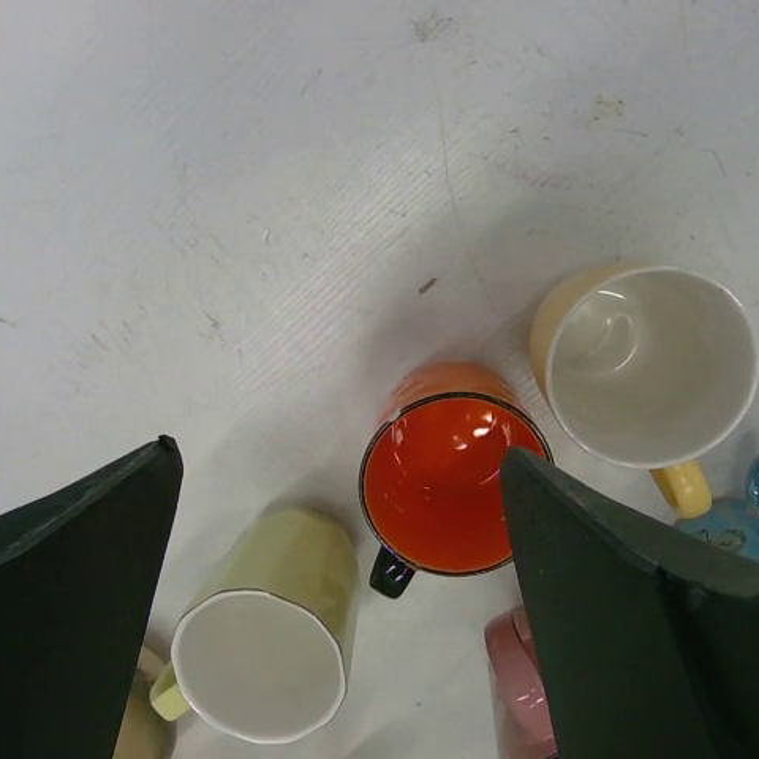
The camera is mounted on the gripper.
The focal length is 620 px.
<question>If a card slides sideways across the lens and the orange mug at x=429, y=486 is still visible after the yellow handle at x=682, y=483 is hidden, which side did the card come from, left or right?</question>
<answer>right</answer>
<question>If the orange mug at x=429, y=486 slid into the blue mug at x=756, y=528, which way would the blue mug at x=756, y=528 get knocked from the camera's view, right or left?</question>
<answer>right</answer>
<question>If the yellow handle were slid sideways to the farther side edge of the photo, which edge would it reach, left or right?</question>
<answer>left</answer>
